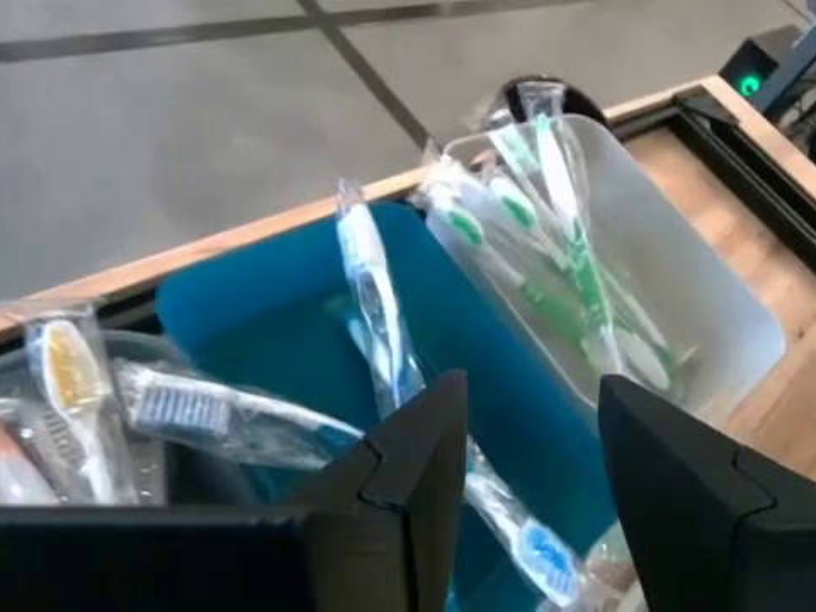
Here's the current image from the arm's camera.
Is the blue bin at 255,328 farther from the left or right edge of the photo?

right

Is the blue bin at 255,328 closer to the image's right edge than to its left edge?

no

